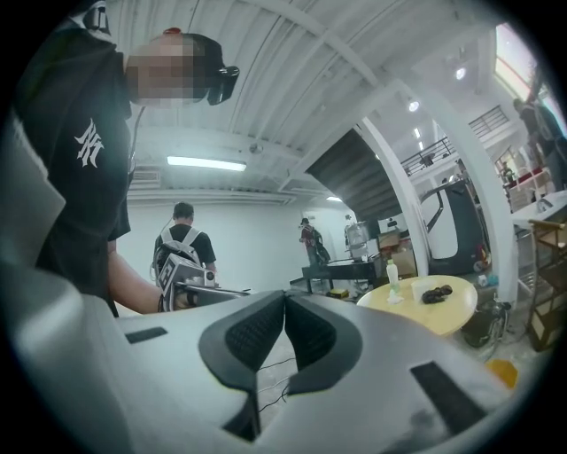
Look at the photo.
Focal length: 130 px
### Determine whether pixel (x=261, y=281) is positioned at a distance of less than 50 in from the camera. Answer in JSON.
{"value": false}

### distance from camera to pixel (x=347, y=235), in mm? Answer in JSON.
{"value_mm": 2633}

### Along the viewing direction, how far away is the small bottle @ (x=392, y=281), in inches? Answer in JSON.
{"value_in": 22.8}

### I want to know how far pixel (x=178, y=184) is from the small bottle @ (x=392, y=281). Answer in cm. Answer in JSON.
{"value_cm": 329.0}

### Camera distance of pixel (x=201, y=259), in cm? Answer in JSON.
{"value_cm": 90.8}

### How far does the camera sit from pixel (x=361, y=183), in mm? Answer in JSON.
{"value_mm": 2526}

